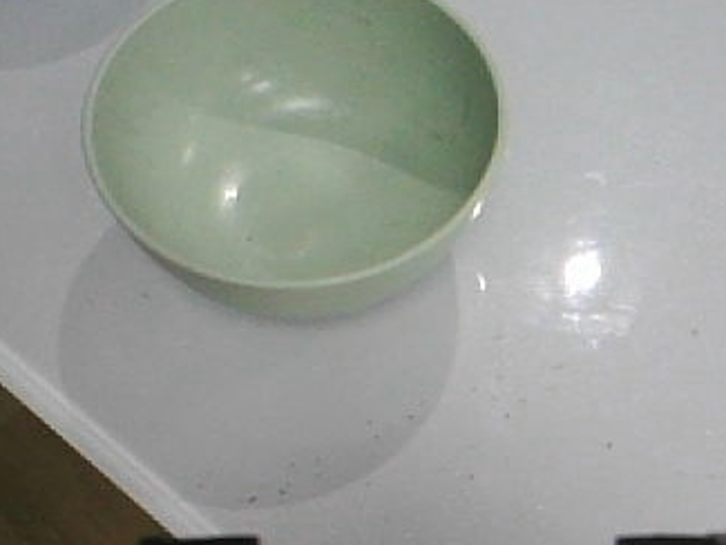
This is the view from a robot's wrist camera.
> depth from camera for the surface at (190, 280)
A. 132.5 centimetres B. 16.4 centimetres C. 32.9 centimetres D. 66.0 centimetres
C
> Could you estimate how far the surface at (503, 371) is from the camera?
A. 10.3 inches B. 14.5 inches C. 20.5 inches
B
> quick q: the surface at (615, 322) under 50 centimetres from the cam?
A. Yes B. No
A
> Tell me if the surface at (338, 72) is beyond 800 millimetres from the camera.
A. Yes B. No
B
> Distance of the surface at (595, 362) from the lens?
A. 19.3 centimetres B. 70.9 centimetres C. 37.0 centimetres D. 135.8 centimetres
C
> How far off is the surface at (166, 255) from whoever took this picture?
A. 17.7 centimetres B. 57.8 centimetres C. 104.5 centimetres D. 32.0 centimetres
D
